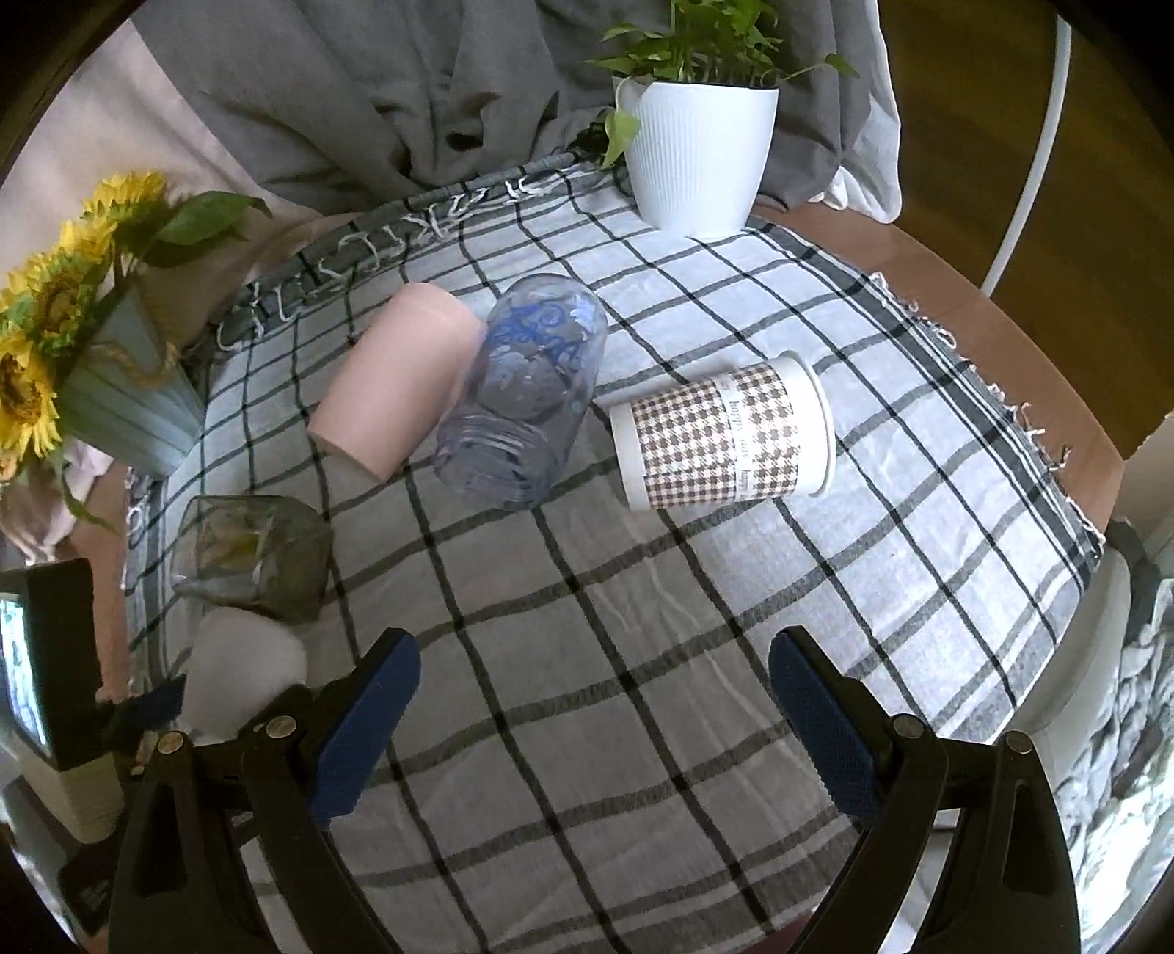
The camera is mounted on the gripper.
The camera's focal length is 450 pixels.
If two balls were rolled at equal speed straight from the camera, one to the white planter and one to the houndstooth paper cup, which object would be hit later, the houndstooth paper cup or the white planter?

the white planter

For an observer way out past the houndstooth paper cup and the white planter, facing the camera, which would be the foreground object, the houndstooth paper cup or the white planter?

the white planter

